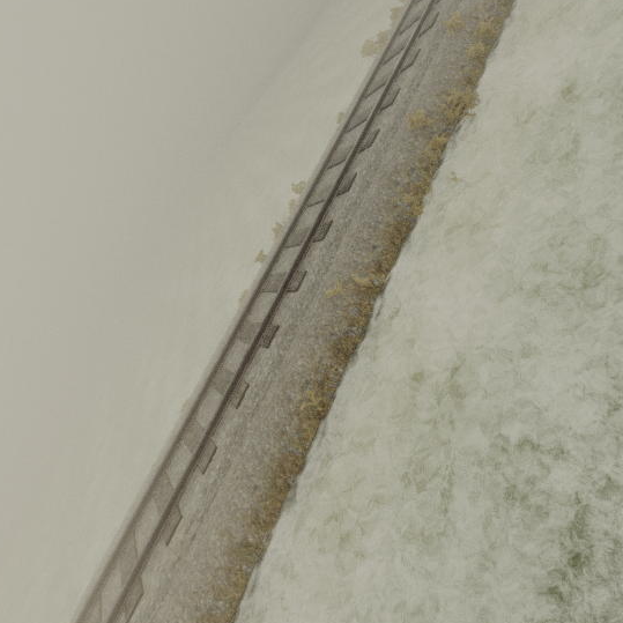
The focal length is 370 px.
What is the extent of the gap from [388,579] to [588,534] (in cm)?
249

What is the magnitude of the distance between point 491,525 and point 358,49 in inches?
916

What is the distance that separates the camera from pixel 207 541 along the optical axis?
6.54 m

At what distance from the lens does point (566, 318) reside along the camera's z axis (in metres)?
4.87

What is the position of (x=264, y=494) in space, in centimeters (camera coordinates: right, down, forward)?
(-83, 311, 641)

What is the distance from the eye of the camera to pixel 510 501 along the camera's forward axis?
172 inches

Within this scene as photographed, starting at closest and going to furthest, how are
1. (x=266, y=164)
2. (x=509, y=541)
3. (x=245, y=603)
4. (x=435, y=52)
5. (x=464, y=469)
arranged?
(x=509, y=541), (x=464, y=469), (x=245, y=603), (x=435, y=52), (x=266, y=164)

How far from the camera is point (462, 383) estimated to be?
557 centimetres

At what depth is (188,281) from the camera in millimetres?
26600

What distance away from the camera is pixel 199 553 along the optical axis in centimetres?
657

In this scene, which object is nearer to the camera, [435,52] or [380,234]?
[380,234]

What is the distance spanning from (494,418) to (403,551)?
2.11 metres

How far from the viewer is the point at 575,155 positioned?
234 inches

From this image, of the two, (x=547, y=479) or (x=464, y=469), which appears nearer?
(x=547, y=479)

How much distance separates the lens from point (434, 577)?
4.61 m

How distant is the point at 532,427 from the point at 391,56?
11772mm

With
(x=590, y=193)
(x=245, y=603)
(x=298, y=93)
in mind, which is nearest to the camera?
(x=590, y=193)

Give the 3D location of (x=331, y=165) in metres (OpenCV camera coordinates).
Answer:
(0.55, -4.31, 10.76)

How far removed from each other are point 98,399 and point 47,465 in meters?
9.69

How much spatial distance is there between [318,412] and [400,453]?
1585 millimetres

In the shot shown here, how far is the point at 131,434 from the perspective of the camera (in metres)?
18.4

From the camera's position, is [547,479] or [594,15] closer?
[547,479]
